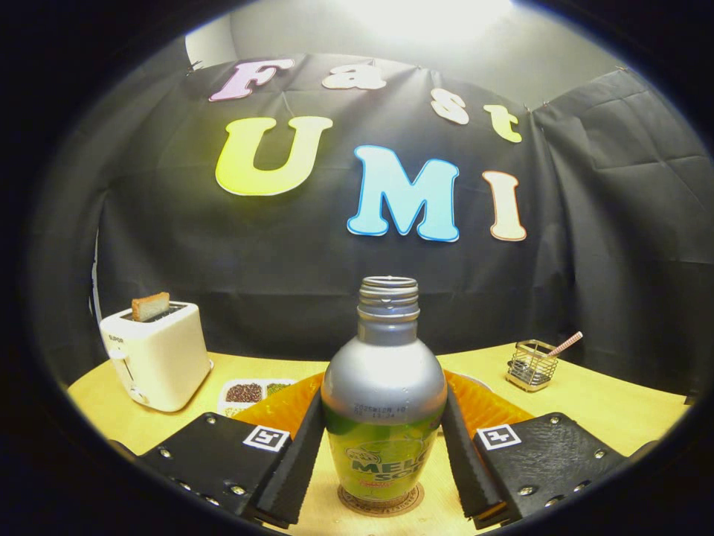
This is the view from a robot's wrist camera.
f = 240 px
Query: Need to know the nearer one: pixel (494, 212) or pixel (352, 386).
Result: Pixel (352, 386)
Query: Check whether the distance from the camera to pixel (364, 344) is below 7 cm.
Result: No
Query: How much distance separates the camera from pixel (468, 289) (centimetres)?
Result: 65.5 cm
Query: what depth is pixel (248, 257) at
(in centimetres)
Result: 52.8 cm
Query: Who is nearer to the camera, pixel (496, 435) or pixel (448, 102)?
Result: Pixel (496, 435)
